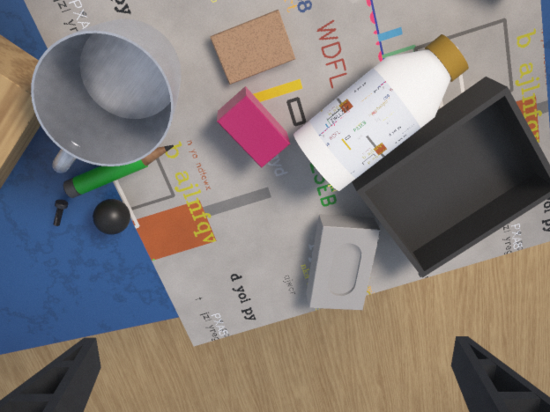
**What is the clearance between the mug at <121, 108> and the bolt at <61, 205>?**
5.8 centimetres

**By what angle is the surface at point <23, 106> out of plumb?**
90°

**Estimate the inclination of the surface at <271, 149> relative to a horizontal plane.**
0°

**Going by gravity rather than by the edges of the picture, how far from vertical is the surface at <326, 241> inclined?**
90°

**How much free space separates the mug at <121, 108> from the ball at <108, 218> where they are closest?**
4.7 centimetres

